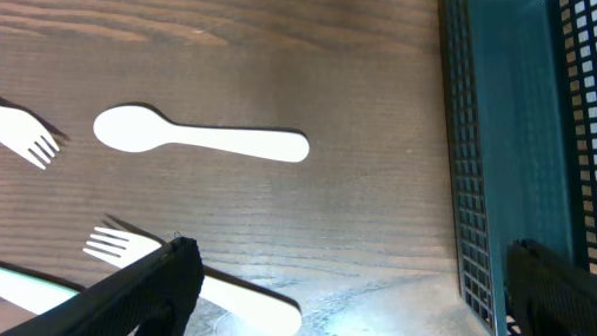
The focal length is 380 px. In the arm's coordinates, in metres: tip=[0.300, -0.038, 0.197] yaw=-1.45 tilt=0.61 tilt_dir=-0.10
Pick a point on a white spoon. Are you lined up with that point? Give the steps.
White spoon: at (131, 129)
Spot straight below the gripper: (309, 203)
Error right in the picture: about -0.136 m
Error up in the picture: about 0.056 m
Picture right, in the arm's axes = (cos(yaw), sin(yaw)) = (cos(-1.45), sin(-1.45)) = (0.121, -0.993)
Picture up, in the arm's axes = (-sin(yaw), cos(yaw)) = (0.993, 0.121)
Move = error right * picture right + error up * picture up = -0.136 * (0.121, -0.993) + 0.056 * (0.993, 0.121) = (0.039, 0.142) m
New position = tip + move = (0.300, -0.038) + (0.039, 0.142) = (0.339, 0.104) m
Length of the move = sqrt(0.039^2 + 0.142^2) = 0.147 m
Lined up (within 0.02 m)? 0.147 >= 0.02, so no
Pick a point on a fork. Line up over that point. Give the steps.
Fork: at (13, 125)
Spot straight below the gripper: (309, 203)
Error right in the picture: about -0.216 m
Error up in the picture: about 0.055 m
Picture right, in the arm's axes = (cos(yaw), sin(yaw)) = (cos(-1.45), sin(-1.45)) = (0.121, -0.993)
Picture up, in the arm's axes = (-sin(yaw), cos(yaw)) = (0.993, 0.121)
Move = error right * picture right + error up * picture up = -0.216 * (0.121, -0.993) + 0.055 * (0.993, 0.121) = (0.028, 0.221) m
New position = tip + move = (0.300, -0.038) + (0.028, 0.221) = (0.328, 0.183) m
Length of the move = sqrt(0.028^2 + 0.221^2) = 0.223 m
Lined up before the move (within 0.02 m)? 0.223 >= 0.02, so no
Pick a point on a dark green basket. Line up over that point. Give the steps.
Dark green basket: at (557, 151)
Spot straight below the gripper: (309, 203)
Error right in the picture: about 0.211 m
Error up in the picture: about 0.044 m
Picture right, in the arm's axes = (cos(yaw), sin(yaw)) = (cos(-1.45), sin(-1.45)) = (0.121, -0.993)
Picture up, in the arm's axes = (-sin(yaw), cos(yaw)) = (0.993, 0.121)
Move = error right * picture right + error up * picture up = 0.211 * (0.121, -0.993) + 0.044 * (0.993, 0.121) = (0.069, -0.204) m
New position = tip + move = (0.300, -0.038) + (0.069, -0.204) = (0.369, -0.242) m
Length of the move = sqrt(0.069^2 + (-0.204)^2) = 0.215 m
Lined up before the move (within 0.02 m)? 0.215 >= 0.02, so no
